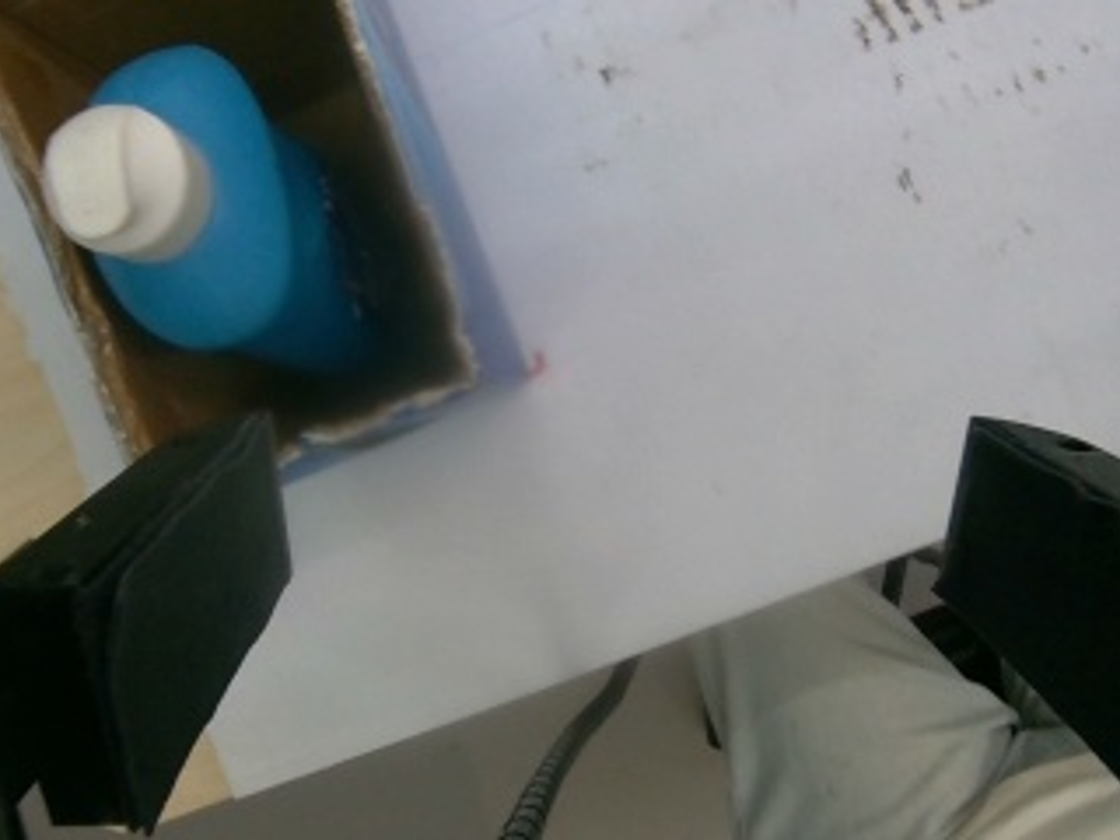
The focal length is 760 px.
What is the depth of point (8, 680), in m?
0.061
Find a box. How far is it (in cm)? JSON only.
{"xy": [40, 47], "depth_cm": 21.8}
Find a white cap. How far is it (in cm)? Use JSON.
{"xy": [127, 190], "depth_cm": 15.5}
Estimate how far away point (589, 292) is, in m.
0.352
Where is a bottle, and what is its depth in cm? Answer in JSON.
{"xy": [187, 190], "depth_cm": 16.4}
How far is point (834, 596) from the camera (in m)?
0.492
